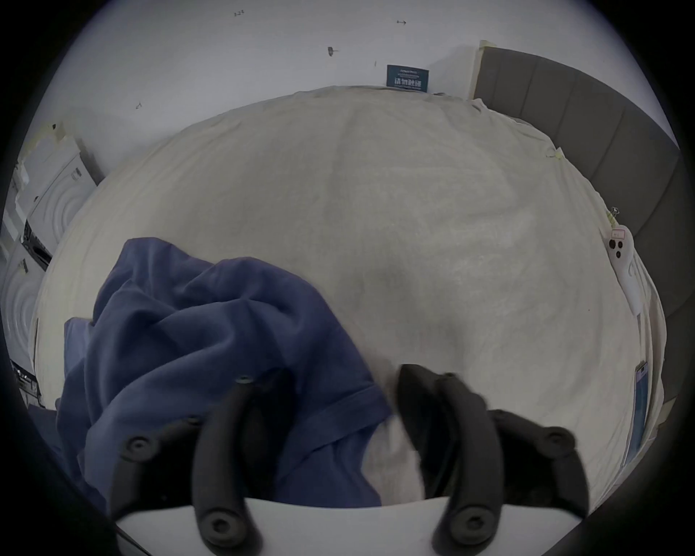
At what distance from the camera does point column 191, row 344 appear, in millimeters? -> It's 107mm away.
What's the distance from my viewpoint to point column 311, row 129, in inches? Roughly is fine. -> The depth is 10in.
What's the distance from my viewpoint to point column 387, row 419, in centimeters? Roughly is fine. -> Roughly 10cm.
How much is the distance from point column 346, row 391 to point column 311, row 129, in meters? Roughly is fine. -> It comes to 0.34m.
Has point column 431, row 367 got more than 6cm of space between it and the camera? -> yes
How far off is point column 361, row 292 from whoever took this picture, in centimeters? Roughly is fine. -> It's about 13cm away.
